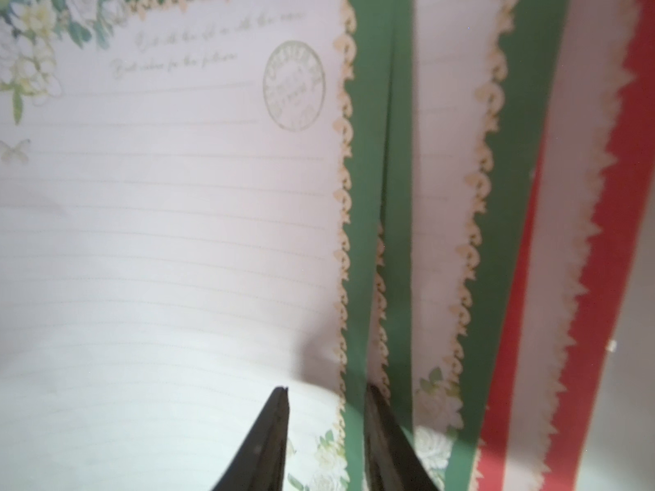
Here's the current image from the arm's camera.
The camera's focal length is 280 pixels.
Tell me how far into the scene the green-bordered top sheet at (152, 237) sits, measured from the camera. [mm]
I'd say 103 millimetres.
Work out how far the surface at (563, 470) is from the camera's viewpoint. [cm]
The surface at (563, 470) sits about 8.0 centimetres away.
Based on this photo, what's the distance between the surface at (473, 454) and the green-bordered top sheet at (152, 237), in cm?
Best guess: 13.2 centimetres.
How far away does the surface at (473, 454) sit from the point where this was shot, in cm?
I'd estimate 9.0 centimetres.
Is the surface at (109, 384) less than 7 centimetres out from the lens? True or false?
false
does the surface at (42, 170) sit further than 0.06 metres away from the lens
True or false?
true
